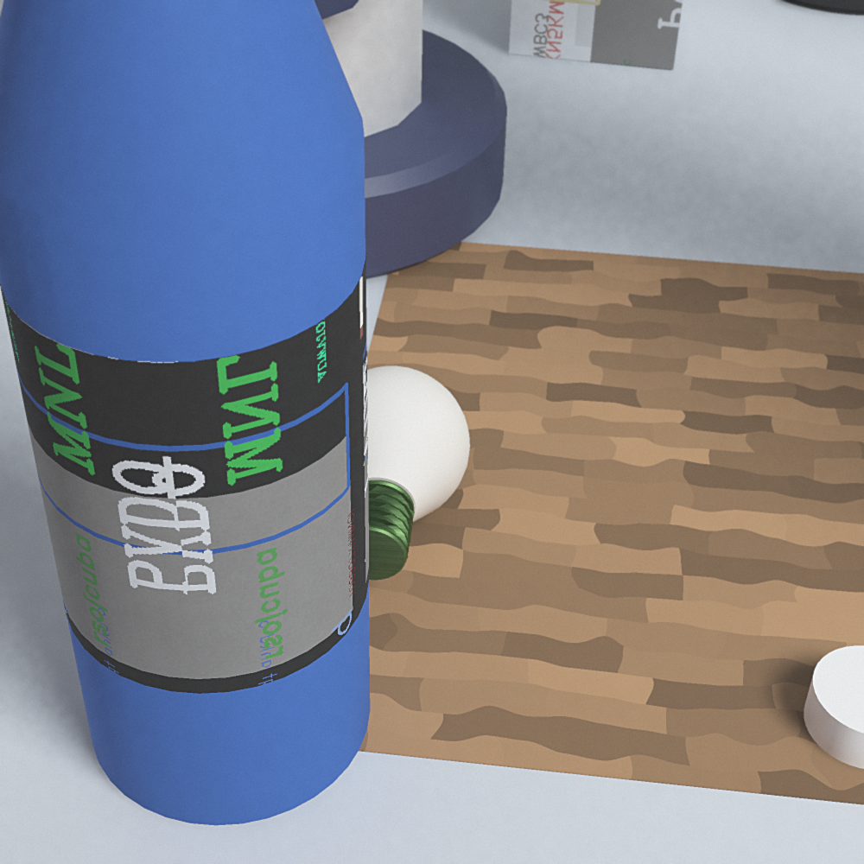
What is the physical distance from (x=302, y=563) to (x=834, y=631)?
143mm

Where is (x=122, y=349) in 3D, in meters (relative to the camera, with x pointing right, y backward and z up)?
(-0.046, -0.215, 0.012)

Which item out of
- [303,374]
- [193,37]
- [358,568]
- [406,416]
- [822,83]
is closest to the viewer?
[193,37]

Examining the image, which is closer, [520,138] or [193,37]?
[193,37]

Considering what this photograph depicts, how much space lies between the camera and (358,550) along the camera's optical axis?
0.27m

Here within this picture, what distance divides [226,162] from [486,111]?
269 mm

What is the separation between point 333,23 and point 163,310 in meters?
0.23

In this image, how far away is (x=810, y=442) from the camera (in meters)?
0.39

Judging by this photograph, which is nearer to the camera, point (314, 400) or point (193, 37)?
point (193, 37)

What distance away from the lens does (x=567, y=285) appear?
0.45 metres

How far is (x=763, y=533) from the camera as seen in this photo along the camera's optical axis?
35.9 cm

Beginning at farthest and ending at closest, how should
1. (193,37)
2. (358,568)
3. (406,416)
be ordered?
(406,416)
(358,568)
(193,37)

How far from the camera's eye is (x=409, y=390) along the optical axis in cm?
33.9

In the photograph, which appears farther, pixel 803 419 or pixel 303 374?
pixel 803 419

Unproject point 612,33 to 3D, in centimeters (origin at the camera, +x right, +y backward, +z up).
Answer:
(7.0, -56.2, 15.6)

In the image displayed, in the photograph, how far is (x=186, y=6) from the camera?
7.60 inches

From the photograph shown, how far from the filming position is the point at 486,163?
17.80 inches

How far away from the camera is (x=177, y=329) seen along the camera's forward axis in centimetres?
21.3

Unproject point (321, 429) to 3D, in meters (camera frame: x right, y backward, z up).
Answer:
(-0.018, -0.238, 0.000)

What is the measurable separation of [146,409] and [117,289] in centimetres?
2.2

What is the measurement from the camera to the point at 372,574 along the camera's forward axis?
0.33m

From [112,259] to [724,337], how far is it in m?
0.26

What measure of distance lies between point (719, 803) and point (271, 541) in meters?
0.12
